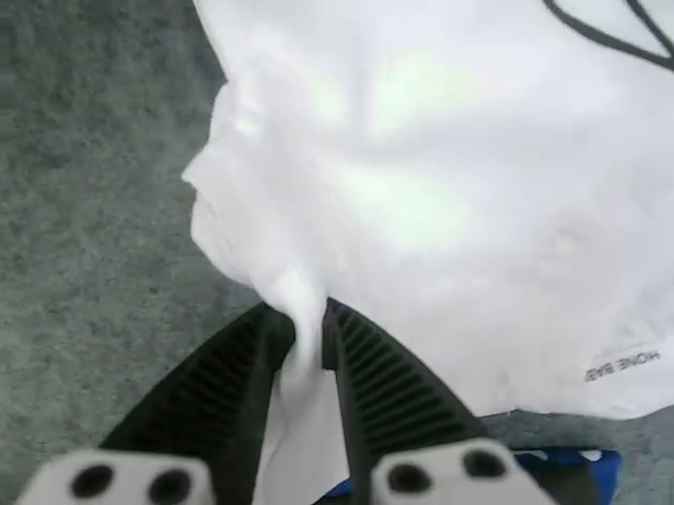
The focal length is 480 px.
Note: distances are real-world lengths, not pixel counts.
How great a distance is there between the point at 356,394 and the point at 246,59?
0.317ft

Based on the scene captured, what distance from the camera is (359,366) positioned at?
0.106 meters

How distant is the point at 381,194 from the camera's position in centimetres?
15.2

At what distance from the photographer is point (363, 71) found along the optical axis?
14.0 centimetres

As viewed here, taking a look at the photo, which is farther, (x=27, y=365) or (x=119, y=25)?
(x=27, y=365)

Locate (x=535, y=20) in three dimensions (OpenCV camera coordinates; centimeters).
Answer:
(6.2, -6.9, 14.6)

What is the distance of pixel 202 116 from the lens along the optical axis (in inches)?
6.05

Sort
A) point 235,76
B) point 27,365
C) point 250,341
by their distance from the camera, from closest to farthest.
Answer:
point 250,341, point 235,76, point 27,365

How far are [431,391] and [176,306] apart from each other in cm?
11.7

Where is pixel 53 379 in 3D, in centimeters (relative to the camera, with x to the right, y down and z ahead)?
(-11.2, 5.3, 19.3)

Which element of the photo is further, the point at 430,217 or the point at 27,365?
the point at 27,365

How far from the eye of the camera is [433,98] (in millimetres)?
145

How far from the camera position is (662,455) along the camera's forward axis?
236mm

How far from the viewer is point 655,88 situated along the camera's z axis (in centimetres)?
15.6

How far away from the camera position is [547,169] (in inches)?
6.20

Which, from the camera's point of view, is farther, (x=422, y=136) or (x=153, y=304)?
(x=153, y=304)

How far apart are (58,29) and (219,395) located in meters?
0.120

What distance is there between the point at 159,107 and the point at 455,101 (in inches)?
3.64

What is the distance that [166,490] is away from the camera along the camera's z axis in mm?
74

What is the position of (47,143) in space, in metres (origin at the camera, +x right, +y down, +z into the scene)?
(-0.091, -0.033, 0.155)

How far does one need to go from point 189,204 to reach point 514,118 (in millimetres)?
111

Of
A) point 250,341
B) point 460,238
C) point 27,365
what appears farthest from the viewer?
point 27,365
